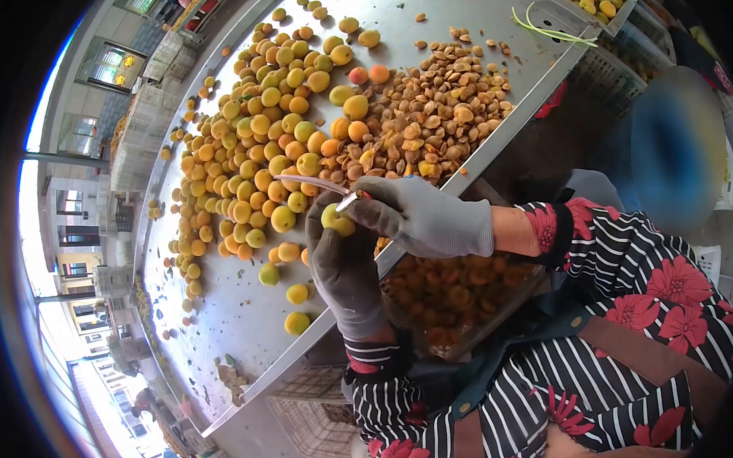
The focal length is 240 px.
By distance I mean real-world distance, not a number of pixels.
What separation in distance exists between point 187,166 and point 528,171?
1.037 m

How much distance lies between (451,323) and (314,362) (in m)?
0.717

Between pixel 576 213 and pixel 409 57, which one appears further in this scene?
pixel 409 57

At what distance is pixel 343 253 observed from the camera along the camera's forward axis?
24.6 centimetres

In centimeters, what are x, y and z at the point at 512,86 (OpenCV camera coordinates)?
(24.5, -25.1, 31.2)

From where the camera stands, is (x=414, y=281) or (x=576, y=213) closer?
(x=576, y=213)

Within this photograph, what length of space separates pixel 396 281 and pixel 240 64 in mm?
820

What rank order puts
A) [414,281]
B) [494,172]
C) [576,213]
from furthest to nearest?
[494,172], [414,281], [576,213]

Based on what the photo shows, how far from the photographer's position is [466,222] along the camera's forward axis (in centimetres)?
20.1

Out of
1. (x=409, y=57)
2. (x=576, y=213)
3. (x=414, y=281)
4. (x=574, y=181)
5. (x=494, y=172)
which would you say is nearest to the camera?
(x=576, y=213)

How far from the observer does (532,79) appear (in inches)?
11.54

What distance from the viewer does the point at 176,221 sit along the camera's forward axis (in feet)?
2.545

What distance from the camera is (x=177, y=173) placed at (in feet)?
2.530

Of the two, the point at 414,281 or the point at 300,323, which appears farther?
the point at 414,281

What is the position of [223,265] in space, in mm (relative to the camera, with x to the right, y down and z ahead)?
(-397, 99, 584)

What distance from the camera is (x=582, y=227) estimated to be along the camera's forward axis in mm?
171

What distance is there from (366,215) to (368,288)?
0.320 feet

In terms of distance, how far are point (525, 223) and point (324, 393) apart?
30.84 inches

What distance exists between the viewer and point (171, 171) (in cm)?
81.9

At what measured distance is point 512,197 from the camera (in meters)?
0.683

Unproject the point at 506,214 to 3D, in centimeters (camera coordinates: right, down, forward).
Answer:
(13.3, -1.4, 20.6)

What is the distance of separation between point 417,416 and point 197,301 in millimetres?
777

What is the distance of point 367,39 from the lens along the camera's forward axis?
0.396m
